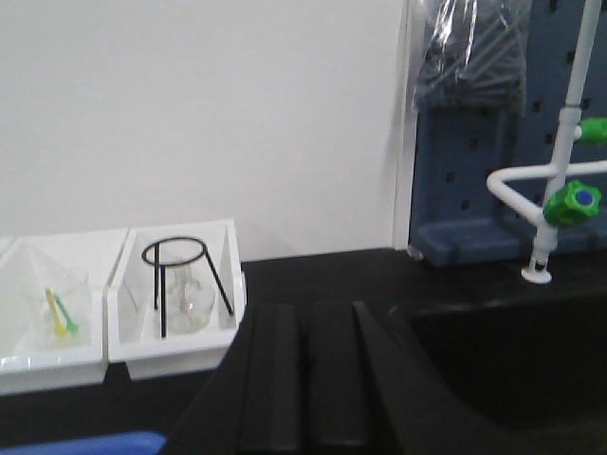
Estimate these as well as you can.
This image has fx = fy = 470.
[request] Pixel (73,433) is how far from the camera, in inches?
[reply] 19.8 in
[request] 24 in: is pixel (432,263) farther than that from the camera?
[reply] yes
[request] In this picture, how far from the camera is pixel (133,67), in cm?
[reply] 68.2 cm
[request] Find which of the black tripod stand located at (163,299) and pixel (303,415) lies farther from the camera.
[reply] the black tripod stand located at (163,299)
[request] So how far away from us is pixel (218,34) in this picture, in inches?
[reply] 26.9 in
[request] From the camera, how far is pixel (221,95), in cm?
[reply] 71.8 cm
